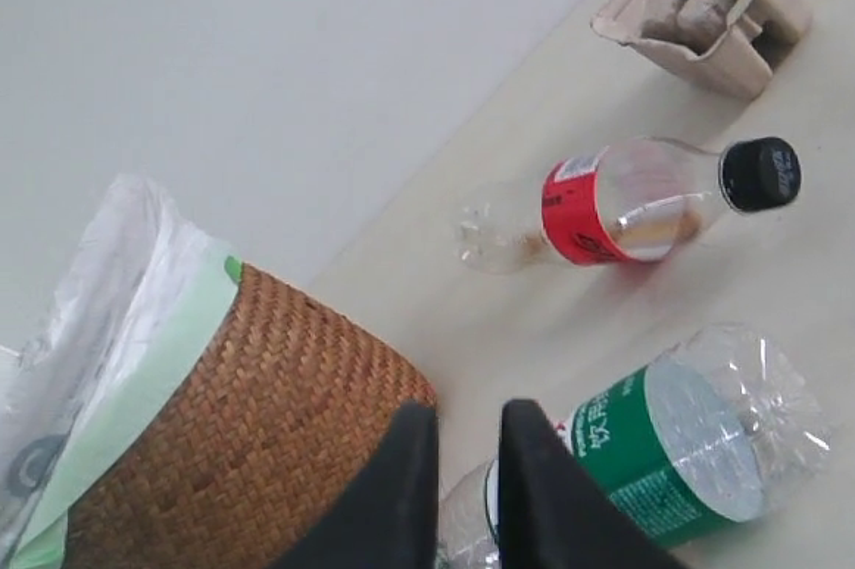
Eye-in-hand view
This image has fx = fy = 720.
Swinging the camera left or right: which one points it more at the green bottle at pixel (662,457)? -> right
Gust hitting the red-label bottle at pixel (618,205) on its outward-facing side: would it move right or left in the photo? -> left
In pixel coordinates where y counts downward from the top row, which of the red-label bottle at pixel (618,205) or the green bottle at pixel (662,457) has the smaller y value? -> the red-label bottle
